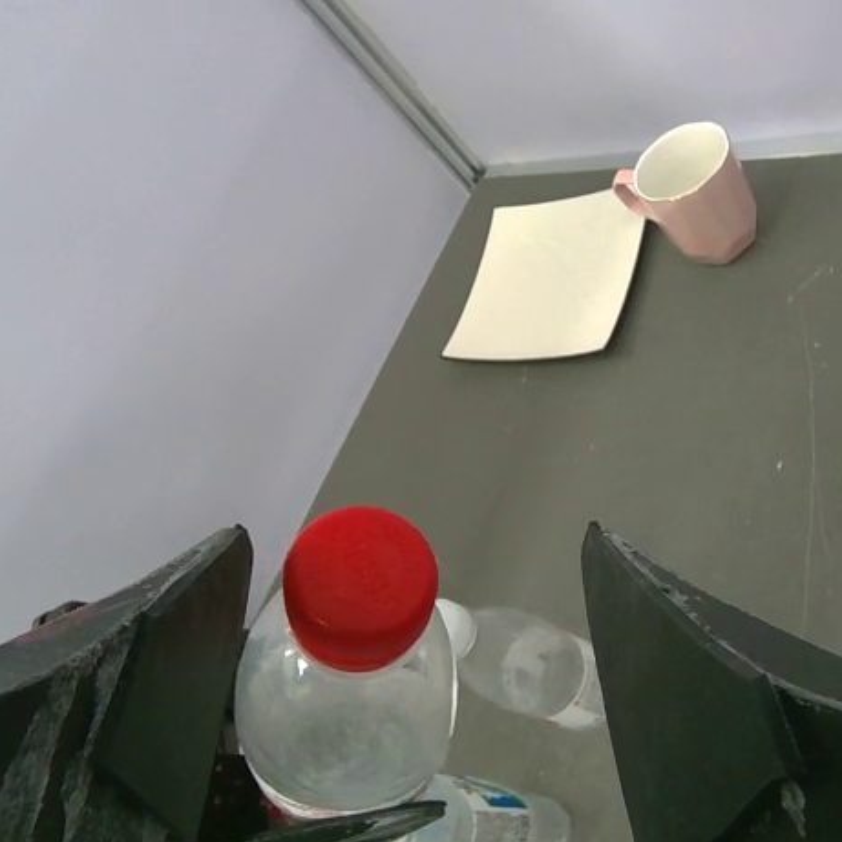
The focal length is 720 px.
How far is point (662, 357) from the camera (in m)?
0.67
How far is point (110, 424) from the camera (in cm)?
76.2
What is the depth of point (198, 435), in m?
0.83
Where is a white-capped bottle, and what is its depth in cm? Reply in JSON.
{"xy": [497, 831], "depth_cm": 46.1}
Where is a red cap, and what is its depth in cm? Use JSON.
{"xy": [358, 567], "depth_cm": 14.1}
